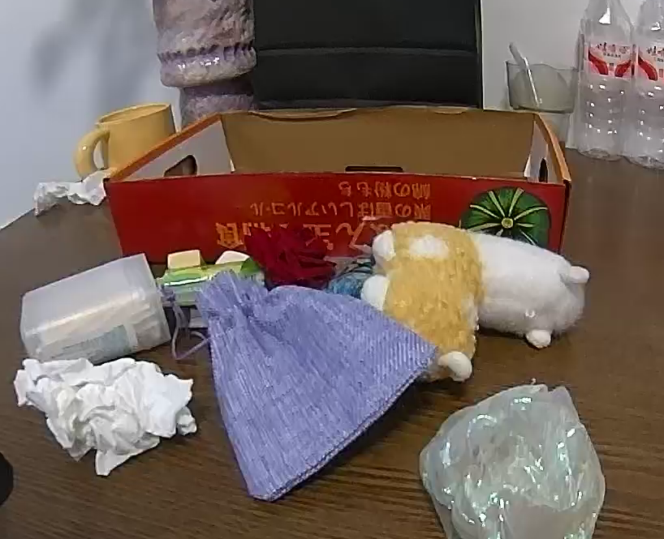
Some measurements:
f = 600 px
what is distance between point (157, 133) and point (389, 370)
(Unit: centimetres) Tell me briefly. roughly 54.5 centimeters
please estimate depth for point (157, 133)
(Unit: centimetres) Tell me briefly. Roughly 69.4 centimeters.
If I drew a straight line from point (515, 312) to point (512, 28), how long would it be, in centimetres? Tell me briefly. Estimated: 51.6 centimeters.
From this vantage point, how far off is point (413, 99), in centimetres? Tell me briefly. Somewhere near 65.8 centimeters.
